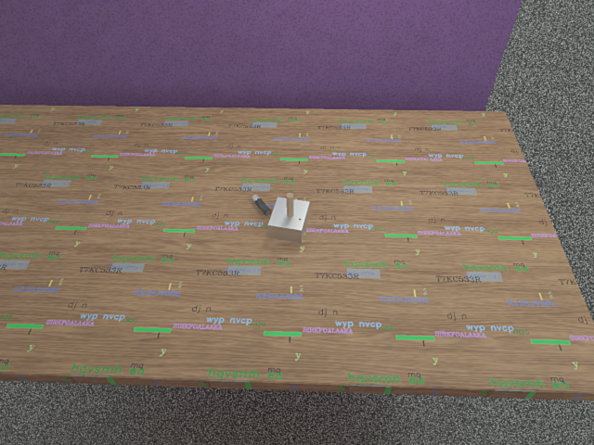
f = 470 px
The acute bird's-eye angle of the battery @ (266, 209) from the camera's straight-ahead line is 33°.
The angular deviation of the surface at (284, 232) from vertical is 1°.
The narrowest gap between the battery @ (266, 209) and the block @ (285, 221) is 10 mm.
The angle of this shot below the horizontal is 49°.
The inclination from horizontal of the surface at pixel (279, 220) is 0°.
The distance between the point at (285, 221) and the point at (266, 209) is 64 mm.
